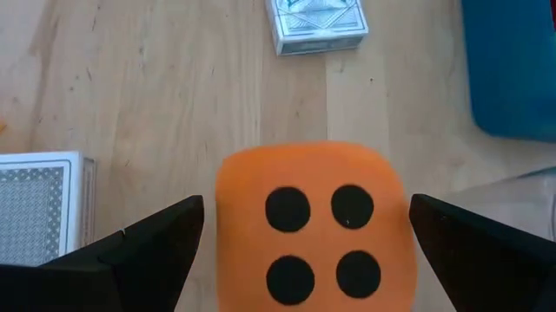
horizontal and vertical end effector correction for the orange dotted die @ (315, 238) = Right: 0.4cm / down: 1.5cm
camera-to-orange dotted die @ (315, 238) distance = 11.3cm
